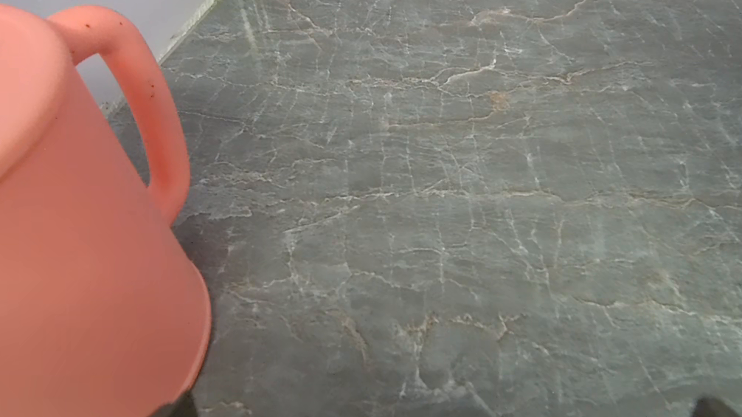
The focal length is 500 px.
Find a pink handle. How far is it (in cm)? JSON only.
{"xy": [93, 29], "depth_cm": 16.8}
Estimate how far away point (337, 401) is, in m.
0.185
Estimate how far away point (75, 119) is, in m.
0.127
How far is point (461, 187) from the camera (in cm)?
25.4
